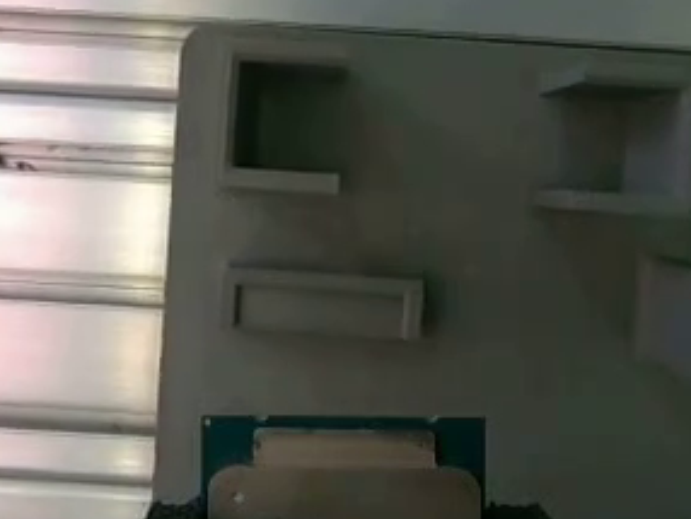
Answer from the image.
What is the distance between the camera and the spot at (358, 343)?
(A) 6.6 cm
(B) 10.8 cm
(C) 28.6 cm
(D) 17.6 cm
(C)
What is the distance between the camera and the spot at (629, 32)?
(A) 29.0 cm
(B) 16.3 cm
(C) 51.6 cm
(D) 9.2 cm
(A)
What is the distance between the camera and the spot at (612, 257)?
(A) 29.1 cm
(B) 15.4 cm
(A)
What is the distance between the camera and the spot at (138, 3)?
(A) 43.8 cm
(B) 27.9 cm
(B)
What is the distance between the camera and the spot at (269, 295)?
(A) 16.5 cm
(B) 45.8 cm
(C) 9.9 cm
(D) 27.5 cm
(D)
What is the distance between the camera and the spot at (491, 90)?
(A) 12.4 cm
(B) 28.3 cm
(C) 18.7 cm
(B)
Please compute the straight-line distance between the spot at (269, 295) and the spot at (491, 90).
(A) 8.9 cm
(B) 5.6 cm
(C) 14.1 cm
(A)
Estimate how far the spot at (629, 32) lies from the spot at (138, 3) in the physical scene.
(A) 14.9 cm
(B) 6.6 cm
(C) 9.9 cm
(A)
